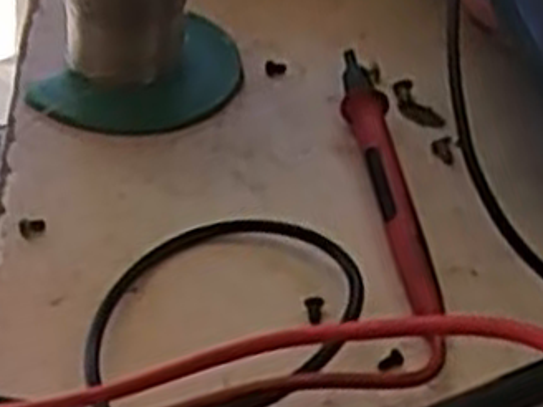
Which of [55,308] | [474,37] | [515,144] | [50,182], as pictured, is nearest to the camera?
[55,308]

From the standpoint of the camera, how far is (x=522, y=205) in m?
0.322

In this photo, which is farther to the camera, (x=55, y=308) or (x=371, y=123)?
(x=371, y=123)

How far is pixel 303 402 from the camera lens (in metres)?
0.264

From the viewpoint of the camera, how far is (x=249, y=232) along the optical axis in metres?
0.304

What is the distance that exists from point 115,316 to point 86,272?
0.018 metres

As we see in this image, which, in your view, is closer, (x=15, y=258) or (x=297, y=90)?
(x=15, y=258)

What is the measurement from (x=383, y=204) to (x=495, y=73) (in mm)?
86

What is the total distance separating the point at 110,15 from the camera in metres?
0.329

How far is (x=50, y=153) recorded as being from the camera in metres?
0.323

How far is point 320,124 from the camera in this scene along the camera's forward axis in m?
0.341

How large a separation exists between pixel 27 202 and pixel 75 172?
20 mm

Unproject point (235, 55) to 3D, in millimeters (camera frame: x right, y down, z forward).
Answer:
(-11, -45, 363)

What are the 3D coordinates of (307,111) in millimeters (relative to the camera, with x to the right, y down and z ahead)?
(10, -27, 347)

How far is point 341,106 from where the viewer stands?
0.339 metres

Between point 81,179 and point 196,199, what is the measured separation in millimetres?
32

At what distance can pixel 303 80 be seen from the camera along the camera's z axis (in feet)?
1.182

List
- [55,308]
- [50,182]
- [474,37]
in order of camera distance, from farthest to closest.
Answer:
1. [474,37]
2. [50,182]
3. [55,308]

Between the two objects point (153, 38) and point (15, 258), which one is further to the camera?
point (153, 38)

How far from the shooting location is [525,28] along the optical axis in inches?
12.22

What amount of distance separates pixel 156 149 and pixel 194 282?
5.2 cm

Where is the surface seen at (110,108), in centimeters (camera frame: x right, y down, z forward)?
(-4.6, -2.7, 33.6)

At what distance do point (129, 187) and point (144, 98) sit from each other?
0.119 feet
